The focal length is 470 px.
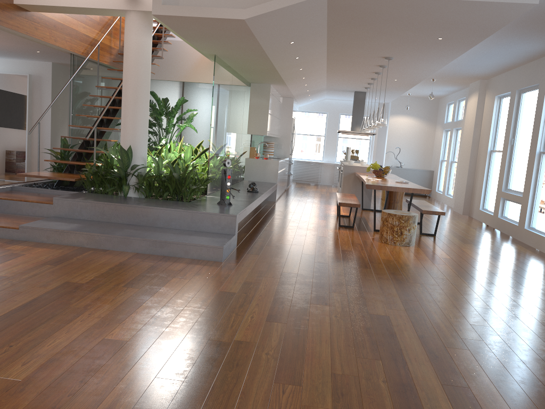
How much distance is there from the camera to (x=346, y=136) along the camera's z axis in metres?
14.2

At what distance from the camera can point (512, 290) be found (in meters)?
4.36

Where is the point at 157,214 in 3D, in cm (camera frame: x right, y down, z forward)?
(-126, 11, 517)

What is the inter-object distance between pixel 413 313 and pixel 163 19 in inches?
139

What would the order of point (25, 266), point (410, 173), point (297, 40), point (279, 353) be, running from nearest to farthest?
point (279, 353) → point (25, 266) → point (297, 40) → point (410, 173)

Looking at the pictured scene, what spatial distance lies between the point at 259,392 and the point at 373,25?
4.26 meters

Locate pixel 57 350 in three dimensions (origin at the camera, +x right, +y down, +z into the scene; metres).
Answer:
(-1.14, 0.77, 2.51)

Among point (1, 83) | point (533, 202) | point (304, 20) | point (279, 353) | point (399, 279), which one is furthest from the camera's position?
point (1, 83)

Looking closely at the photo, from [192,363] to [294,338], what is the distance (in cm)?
70

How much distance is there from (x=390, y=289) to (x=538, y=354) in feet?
4.29

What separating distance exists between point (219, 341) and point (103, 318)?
78 cm

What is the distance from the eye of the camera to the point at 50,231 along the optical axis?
4.70m

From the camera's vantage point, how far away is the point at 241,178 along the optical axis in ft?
30.1

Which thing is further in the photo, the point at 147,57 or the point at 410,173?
the point at 410,173

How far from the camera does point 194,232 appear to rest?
5064mm

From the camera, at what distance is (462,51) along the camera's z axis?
20.0ft

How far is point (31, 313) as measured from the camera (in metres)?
2.95

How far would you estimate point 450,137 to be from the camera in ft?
38.1

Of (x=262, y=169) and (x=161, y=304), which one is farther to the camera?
(x=262, y=169)

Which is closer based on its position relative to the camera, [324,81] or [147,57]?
[147,57]

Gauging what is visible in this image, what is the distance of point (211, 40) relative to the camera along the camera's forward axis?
5408mm

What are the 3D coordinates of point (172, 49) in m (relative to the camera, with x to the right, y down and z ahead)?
(-2.09, -3.22, 9.82)

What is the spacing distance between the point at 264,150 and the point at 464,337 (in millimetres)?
8323
